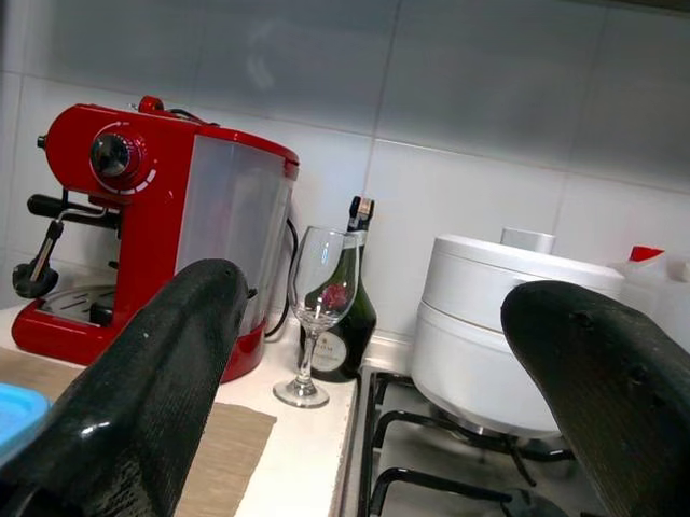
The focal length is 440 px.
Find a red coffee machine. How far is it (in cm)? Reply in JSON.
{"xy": [188, 189], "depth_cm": 44.0}
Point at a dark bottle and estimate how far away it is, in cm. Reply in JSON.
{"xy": [339, 350], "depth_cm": 53.3}
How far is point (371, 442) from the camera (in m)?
0.40
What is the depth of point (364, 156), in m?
0.64
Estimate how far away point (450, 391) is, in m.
0.41
